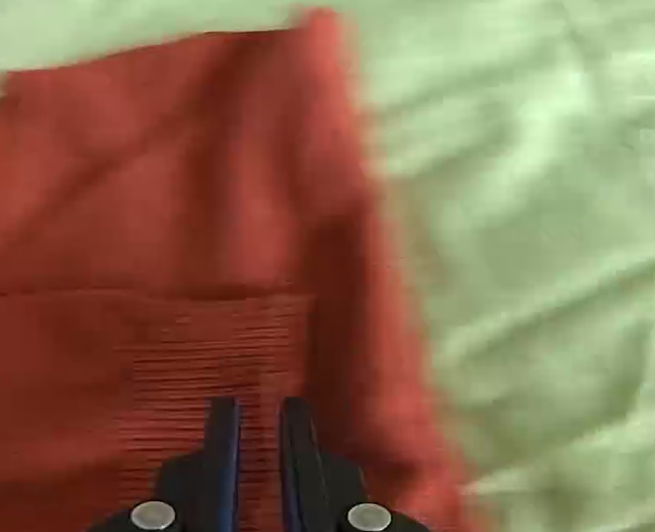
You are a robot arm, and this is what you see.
The z-distance from the camera to pixel column 560, row 463 is 0.135 m.
In the real scene, pixel column 70, row 122 and pixel column 462, row 516 are separated by 0.219 m, point to point.
Relative to the camera, pixel column 415, row 79 sits at a depth of 0.200 m.
From where the picture was taken, pixel column 339, row 85 is about 0.182 m away.
Pixel column 415, row 79 lies at a distance from pixel column 339, row 85 of about 0.036 m.
Seen from the camera, pixel column 492, row 382 lies at a depth of 0.152 m.
